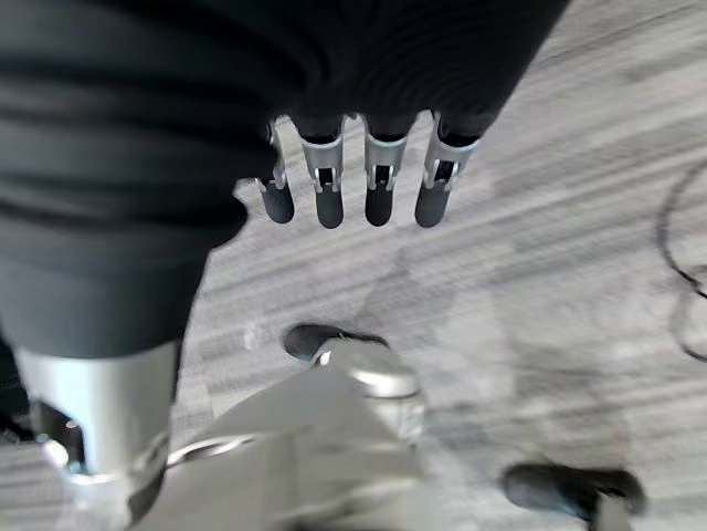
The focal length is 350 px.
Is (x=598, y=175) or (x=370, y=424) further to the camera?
(x=598, y=175)

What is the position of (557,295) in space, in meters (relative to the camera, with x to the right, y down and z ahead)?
(0.331, 0.021, 0.526)

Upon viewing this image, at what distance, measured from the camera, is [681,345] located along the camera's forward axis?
491 mm

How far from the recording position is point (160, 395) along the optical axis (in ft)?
0.222

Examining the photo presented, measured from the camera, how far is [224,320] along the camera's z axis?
64.8 cm

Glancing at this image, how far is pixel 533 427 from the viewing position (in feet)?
1.756

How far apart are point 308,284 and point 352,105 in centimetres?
53.4

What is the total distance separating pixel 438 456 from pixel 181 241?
621 mm

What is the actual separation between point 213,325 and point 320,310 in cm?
21.3

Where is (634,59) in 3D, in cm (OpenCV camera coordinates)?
(43.4, -32.4, 50.2)

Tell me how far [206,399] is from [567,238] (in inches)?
26.38

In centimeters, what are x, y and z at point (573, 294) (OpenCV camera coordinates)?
(35.2, 1.9, 52.1)

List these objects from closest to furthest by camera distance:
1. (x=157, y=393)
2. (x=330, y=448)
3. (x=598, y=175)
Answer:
1. (x=157, y=393)
2. (x=330, y=448)
3. (x=598, y=175)

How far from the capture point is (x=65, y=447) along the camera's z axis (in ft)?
0.198

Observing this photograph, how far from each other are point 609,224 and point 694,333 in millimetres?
191

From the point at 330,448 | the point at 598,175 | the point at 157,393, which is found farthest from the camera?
the point at 598,175

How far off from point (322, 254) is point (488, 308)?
0.926 ft

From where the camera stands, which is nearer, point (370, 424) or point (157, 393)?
point (157, 393)

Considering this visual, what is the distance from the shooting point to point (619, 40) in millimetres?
507

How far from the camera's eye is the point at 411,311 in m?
0.566

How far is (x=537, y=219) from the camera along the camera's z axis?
0.530 metres

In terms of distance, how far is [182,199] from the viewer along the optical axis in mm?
49

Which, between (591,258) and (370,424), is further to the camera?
(591,258)
